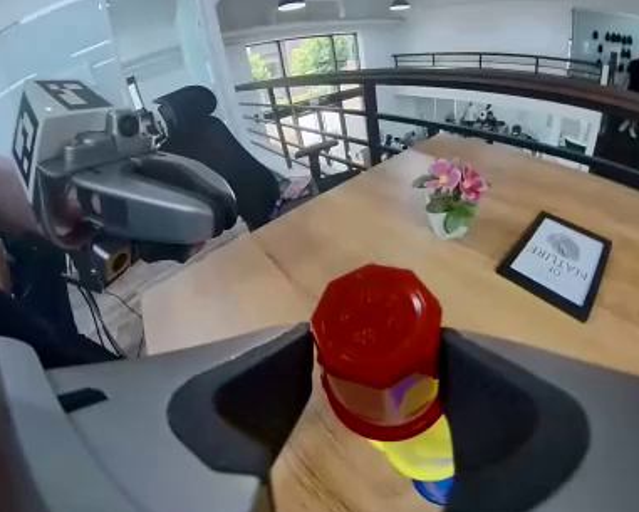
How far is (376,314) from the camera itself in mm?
106

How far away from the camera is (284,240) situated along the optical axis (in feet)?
1.719

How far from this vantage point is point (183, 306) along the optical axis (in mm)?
455

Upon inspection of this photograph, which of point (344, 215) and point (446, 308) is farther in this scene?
point (344, 215)

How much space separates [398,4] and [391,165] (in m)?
6.029

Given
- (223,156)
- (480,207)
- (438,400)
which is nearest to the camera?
(438,400)

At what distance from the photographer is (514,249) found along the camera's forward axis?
341 millimetres

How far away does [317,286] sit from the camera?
0.420 meters

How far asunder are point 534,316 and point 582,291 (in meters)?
0.094

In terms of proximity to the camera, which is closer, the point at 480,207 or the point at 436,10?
the point at 480,207

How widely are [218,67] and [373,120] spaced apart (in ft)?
6.943

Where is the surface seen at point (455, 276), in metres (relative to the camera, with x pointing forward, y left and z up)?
(0.359, -0.207, -0.037)

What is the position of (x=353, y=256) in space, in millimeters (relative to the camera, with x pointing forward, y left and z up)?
(449, -58, -1)

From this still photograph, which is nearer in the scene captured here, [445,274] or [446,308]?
[446,308]

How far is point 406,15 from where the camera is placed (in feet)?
12.938

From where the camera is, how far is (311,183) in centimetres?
123.4

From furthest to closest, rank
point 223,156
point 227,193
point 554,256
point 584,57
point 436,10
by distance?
point 436,10, point 584,57, point 223,156, point 554,256, point 227,193

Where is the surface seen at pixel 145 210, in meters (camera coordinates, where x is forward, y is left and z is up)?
(0.135, 0.100, 0.022)

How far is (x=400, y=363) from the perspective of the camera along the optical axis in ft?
0.322

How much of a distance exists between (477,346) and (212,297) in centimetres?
44.9

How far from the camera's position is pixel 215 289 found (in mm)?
469

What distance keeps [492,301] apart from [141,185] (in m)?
0.403

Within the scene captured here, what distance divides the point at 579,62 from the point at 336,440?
6.426m
